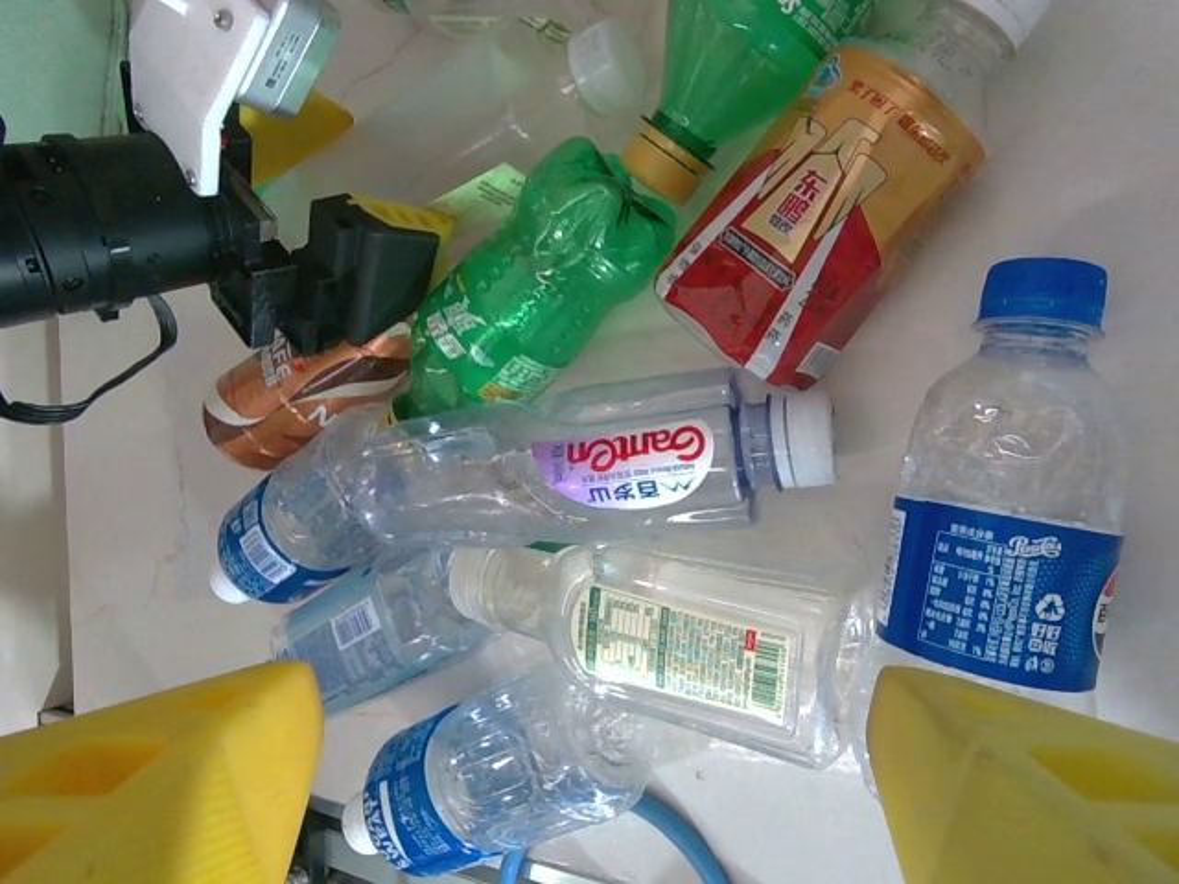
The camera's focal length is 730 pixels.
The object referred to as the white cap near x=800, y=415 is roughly 3.0 centimeters long.
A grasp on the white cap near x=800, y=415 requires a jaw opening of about 1.9 centimeters.
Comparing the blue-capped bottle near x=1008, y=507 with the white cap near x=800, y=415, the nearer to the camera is the blue-capped bottle.
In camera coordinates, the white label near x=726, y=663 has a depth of 22.0 centimeters.
